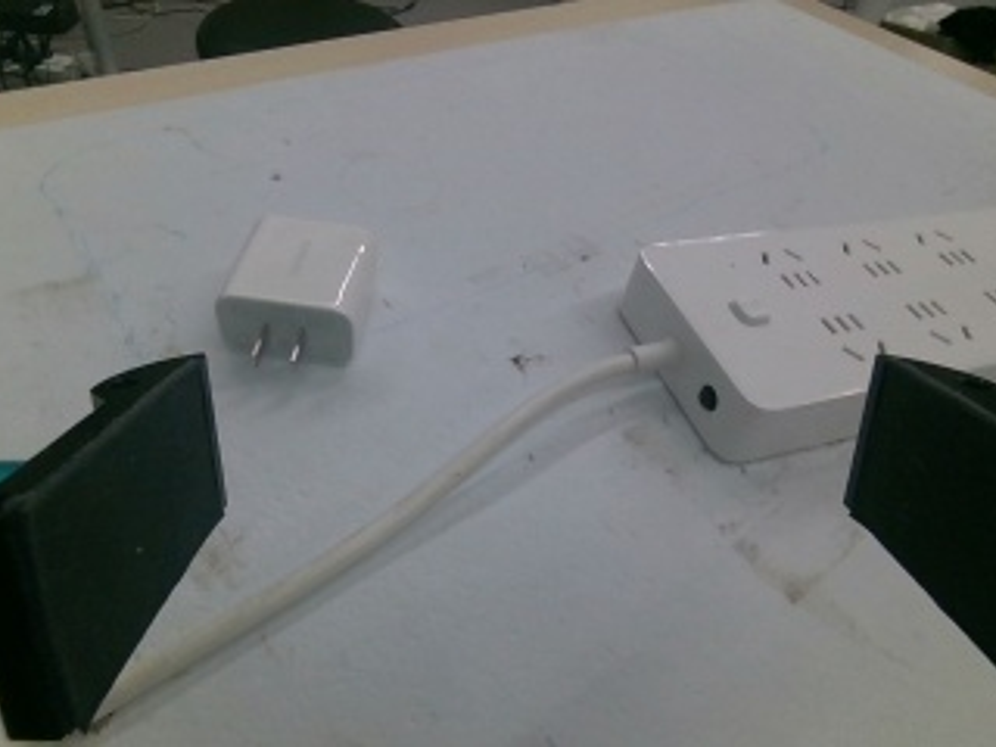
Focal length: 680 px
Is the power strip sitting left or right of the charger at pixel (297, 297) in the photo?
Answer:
right
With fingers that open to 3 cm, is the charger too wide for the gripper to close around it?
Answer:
yep
